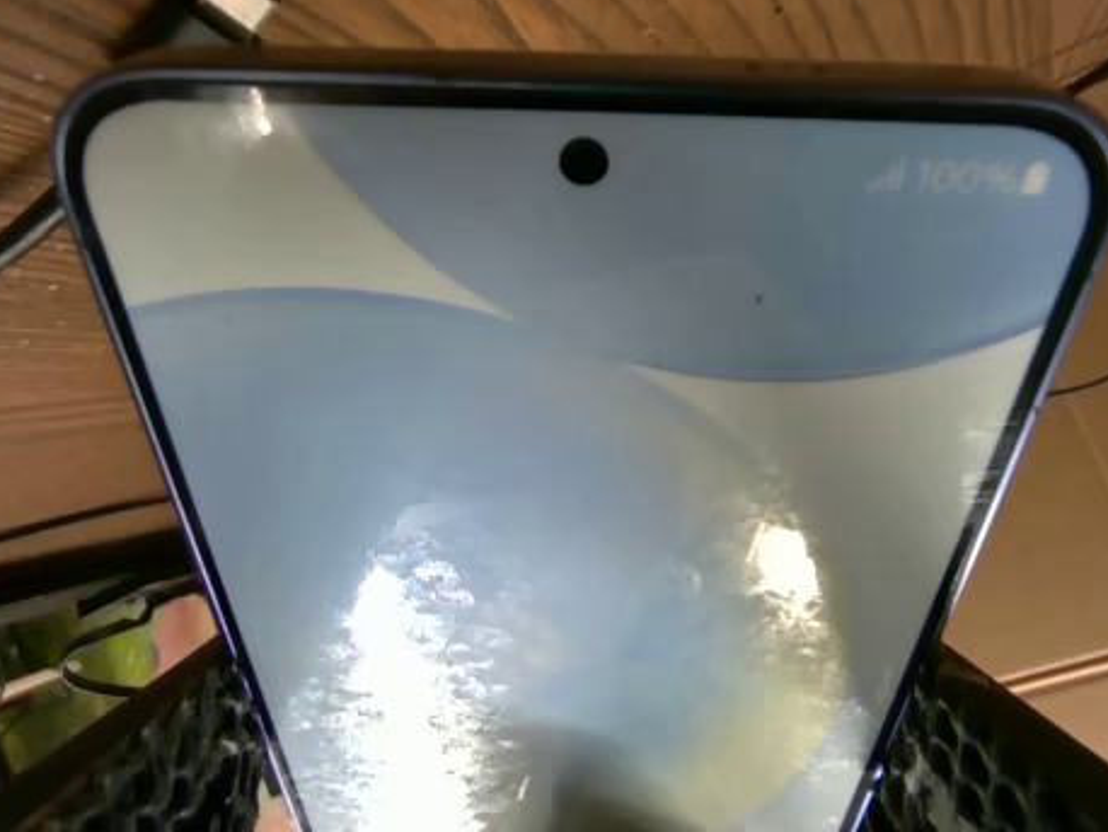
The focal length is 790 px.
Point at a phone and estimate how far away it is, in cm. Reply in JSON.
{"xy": [593, 325], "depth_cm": 6.0}
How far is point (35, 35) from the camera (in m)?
0.10
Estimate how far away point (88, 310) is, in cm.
17.3
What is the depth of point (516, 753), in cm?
8.6
